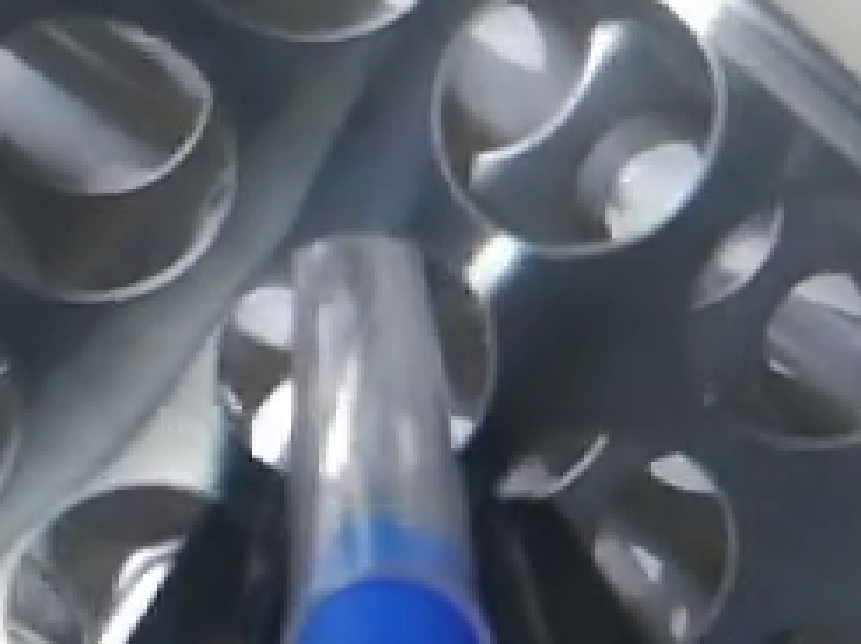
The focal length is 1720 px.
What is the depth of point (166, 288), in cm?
13.2
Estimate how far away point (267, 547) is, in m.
0.107
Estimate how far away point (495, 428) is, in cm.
13.7
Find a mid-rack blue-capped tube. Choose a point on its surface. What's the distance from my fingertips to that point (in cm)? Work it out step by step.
Where the fingertips would meet: pixel (383, 625), depth ~ 12.0 cm
Mid-rack blue-capped tube: pixel (365, 446), depth ~ 11.5 cm
Forward = object depth - fingertip depth = 11.5 - 12.0 = -0.5 cm
Right of the fingertips ~ -0.1 cm
Down from the fingertips ~ -1.3 cm
Straight-line distance = sqrt(forward**2 + right**2 + down**2) = sqrt((-0.5)**2 + (-0.1)**2 + (-1.3)**2) = 1.4 cm
